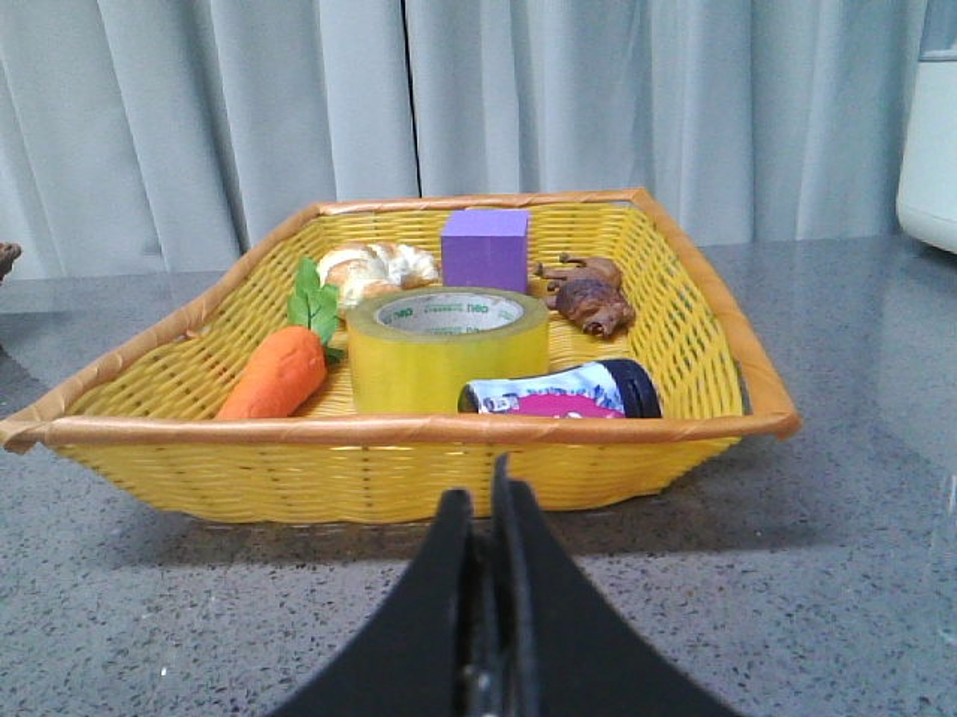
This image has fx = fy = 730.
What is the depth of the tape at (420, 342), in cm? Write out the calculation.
Physical size ≈ 10.3 cm
Edges: (348, 353), (547, 345)
Size in pixels = √((547 − 348)² + (353 − 345)²) = 199 px
Depth = focal length × physical size / size in pixels = 730 × 10.3 / 199 = 37.8 cm
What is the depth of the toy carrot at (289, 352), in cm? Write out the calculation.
Physical size ≈ 3.9 cm
Edges: (265, 339), (326, 372)
Size in pixels = √((326 − 265)² + (372 − 339)²) = 69 px
Depth = focal length × physical size / size in pixels = 730 × 3.9 / 69 = 41.3 cm
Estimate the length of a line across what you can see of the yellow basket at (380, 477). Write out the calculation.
Physical size ≈ 29.0 cm
Edges: (72, 377), (759, 342)
Size in pixels = √((759 − 72)² + (377 − 342)²) = 688 px
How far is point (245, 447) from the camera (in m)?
0.263
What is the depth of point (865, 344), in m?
0.466
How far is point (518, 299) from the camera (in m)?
0.422
